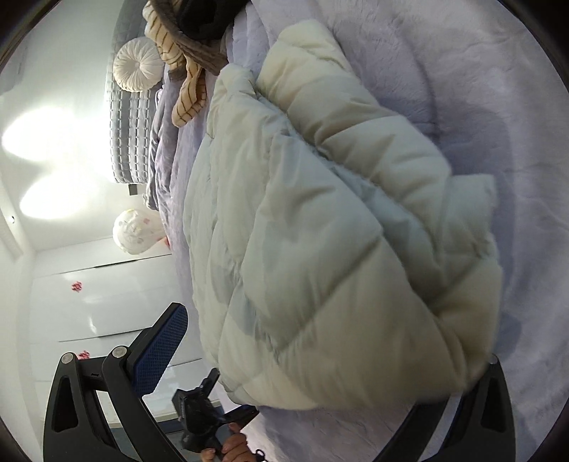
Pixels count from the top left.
Estimate the distance that separates point x=201, y=397 and point x=104, y=191.
A) 1.19 m B) 2.28 m
B

how far point x=156, y=168 from point x=97, y=296
A) 2.91 m B) 1.55 m
B

Give the 3D distance separating point x=203, y=392 and point x=119, y=190.
A) 2.24 m B) 1.21 m C) 4.17 m D) 7.76 m
A

Which of these is closer to the viewer: point x=172, y=296 or point x=203, y=392?
A) point x=203, y=392 B) point x=172, y=296
A

distance from camera to point x=156, y=168?
A) 1.12 m B) 2.24 m
A

